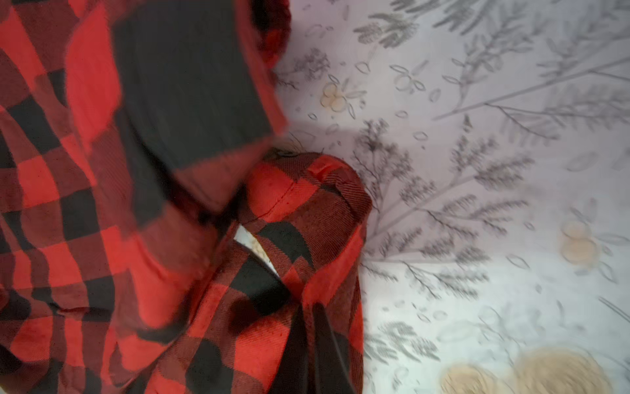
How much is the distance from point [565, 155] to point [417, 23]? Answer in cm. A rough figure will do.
about 9 centimeters
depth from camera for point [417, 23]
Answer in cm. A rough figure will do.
about 12 centimeters
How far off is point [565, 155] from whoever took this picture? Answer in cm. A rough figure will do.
about 10 centimeters
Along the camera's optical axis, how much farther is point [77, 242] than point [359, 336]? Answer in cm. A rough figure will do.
about 5 centimeters
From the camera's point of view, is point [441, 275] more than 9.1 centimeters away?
yes
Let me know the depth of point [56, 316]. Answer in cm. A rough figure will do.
about 21 centimeters
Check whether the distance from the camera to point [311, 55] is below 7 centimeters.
no
